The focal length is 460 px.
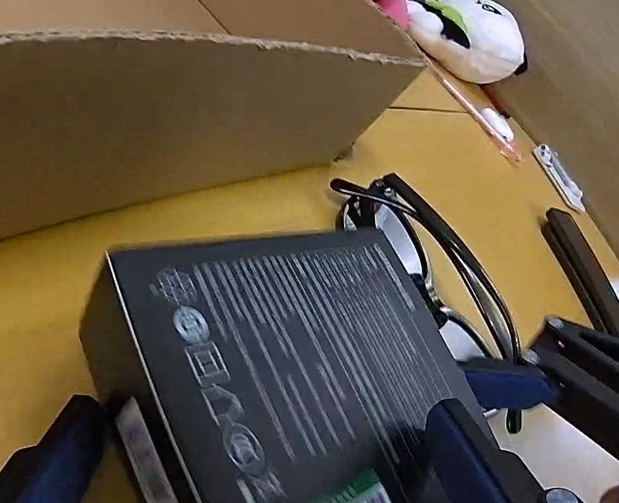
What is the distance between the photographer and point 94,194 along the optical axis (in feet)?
0.431

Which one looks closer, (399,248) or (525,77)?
(399,248)

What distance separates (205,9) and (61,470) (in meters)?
0.303

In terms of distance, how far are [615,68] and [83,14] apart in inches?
28.61

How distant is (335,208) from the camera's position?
23.3cm

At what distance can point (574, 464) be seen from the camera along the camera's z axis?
234 mm

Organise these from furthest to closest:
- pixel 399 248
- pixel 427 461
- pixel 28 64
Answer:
pixel 399 248, pixel 427 461, pixel 28 64

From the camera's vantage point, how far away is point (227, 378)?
0.096m

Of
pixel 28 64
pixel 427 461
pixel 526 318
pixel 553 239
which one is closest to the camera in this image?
pixel 28 64

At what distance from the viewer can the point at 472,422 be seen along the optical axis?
0.101m

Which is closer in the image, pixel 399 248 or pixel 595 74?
pixel 399 248

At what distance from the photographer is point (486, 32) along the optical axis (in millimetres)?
536

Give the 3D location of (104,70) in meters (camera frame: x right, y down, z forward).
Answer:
(-0.041, -0.038, 0.084)

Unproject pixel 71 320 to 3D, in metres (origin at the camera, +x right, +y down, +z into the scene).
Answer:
(-0.070, 0.020, 0.122)

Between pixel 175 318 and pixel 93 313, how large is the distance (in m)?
0.025

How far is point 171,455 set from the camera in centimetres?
8.3

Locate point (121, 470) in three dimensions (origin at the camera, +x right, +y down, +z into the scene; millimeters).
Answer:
(-49, 58, 106)

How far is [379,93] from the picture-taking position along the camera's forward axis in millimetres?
192

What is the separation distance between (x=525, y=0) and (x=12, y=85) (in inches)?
31.52

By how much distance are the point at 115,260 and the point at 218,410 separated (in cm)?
4.0

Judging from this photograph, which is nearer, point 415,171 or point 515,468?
point 515,468

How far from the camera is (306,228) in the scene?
210 mm
